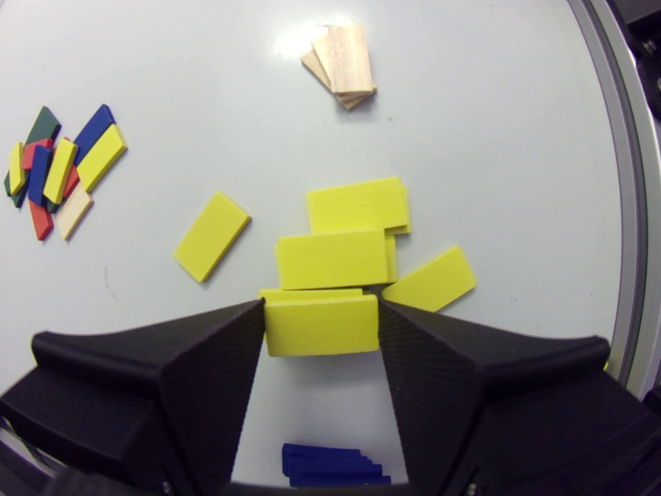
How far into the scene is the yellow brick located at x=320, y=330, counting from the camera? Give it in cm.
The camera is 14.1 centimetres from the yellow brick located at x=320, y=330.
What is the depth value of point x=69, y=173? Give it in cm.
It's 15.1 centimetres away.
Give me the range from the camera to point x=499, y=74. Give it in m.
Looks like 0.134 metres.
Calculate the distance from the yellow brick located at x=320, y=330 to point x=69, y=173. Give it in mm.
Roughly 190 millimetres.
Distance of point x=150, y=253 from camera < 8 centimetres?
No
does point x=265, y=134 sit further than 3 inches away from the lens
Yes
